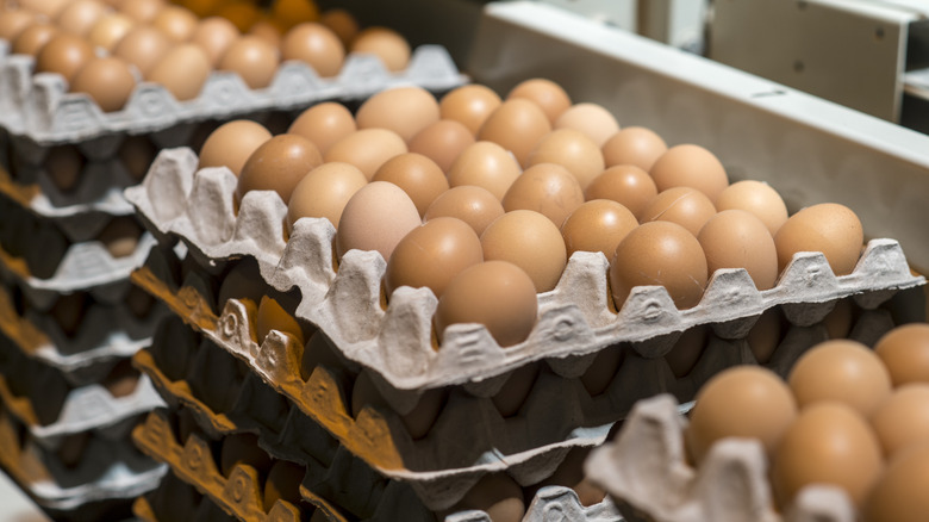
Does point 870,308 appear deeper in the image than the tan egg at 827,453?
yes

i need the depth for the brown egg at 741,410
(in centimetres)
around 72.9 centimetres

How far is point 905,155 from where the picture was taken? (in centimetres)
around 95.7 centimetres

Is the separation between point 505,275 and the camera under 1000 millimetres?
yes

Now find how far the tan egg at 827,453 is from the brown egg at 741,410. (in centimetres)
around 4.7 centimetres

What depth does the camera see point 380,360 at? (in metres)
around 0.849 metres

